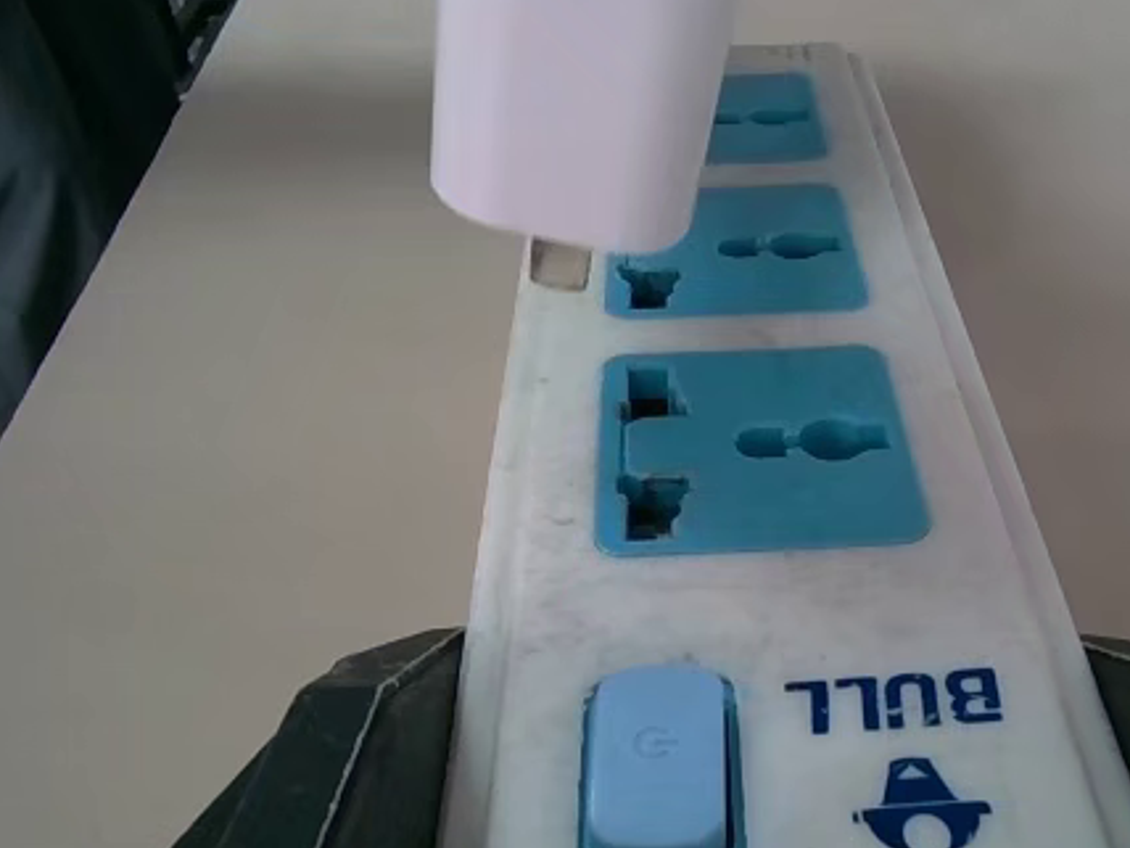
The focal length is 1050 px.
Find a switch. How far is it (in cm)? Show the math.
Location: (656, 759)
Edges: (584, 771), (727, 771)
Apparent size = 727 − 584 = 143 px
True size ≈ 1.1 cm
Distance = focal length × true size / apparent size = 1050 × 1.1 / 143 = 8.1 cm
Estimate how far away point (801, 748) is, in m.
0.081
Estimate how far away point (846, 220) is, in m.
0.137
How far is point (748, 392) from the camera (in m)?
0.110
